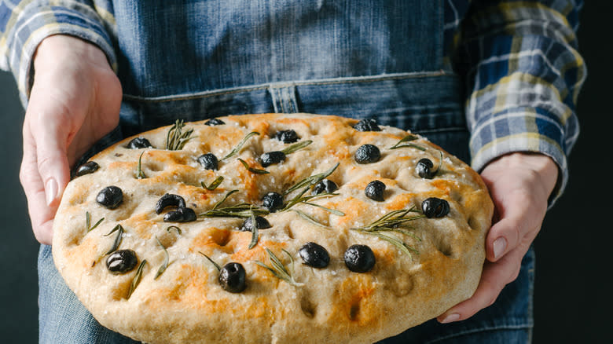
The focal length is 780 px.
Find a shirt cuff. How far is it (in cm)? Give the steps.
Pixel: (520, 140)
Opposite edges: (475, 128), (565, 154)
Apparent span = sqrt((565 - 475)^2 + (154 - 128)^2) = 94 px
Actual span ≈ 8.8 cm
Depth = focal length * actual span / apparent span = 780 * 8.8 / 94 = 73.0 cm
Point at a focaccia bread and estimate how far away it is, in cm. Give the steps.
Pixel: (301, 246)
Opposite edges: (56, 236), (490, 224)
Apparent span = sqrt((490 - 56)^2 + (236 - 224)^2) = 434 px
Actual span ≈ 29.9 cm
Depth = focal length * actual span / apparent span = 780 * 29.9 / 434 = 53.7 cm
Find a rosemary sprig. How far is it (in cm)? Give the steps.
Pixel: (393, 226)
Opposite edges: (351, 228), (420, 239)
Apparent span = sqrt((420 - 351)^2 + (239 - 228)^2) = 70 px
Actual span ≈ 4.8 cm
Depth = focal length * actual span / apparent span = 780 * 4.8 / 70 = 53.5 cm
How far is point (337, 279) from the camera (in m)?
0.511
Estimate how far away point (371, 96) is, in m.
0.745
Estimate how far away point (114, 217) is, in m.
0.542
